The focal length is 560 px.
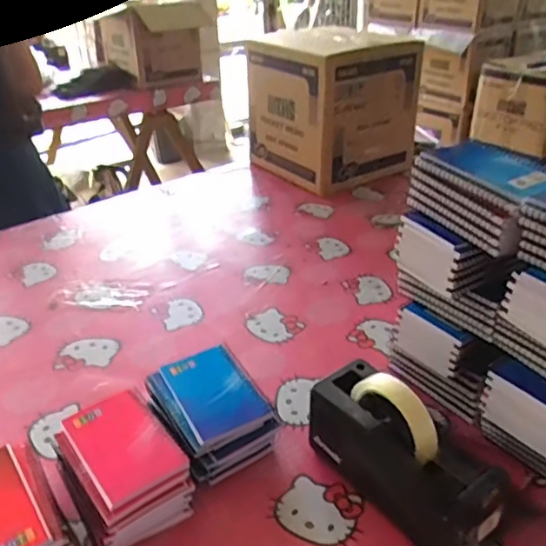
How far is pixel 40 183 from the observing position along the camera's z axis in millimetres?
1841

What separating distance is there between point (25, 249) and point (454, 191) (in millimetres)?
802

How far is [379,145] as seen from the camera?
1.271 metres

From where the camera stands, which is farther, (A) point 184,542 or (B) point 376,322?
(B) point 376,322

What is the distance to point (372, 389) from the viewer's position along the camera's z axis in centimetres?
54.9

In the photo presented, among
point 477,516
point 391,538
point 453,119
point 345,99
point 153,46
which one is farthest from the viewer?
point 453,119

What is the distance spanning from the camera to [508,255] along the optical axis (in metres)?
0.539

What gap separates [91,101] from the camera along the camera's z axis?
6.677ft

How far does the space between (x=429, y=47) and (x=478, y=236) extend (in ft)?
7.272

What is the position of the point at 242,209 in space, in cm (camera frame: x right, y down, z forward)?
(-6.5, -13.4, 118.4)

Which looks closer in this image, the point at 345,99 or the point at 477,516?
the point at 477,516

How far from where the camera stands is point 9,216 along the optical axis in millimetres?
1805

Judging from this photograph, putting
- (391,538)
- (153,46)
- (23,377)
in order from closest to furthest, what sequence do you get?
1. (391,538)
2. (23,377)
3. (153,46)

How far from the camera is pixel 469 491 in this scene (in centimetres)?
48.4

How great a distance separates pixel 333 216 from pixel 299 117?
0.767 feet

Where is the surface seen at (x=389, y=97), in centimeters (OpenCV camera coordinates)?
(25.1, -37.9, 122.3)

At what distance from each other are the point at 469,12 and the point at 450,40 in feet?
0.451

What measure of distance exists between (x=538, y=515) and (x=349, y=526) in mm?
184

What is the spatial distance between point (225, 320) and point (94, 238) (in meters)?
0.389

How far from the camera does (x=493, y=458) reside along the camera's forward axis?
61.9 centimetres

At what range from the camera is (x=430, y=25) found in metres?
2.433

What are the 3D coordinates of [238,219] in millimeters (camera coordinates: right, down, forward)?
(-69, -108, 1138)

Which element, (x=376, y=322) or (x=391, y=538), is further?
(x=376, y=322)
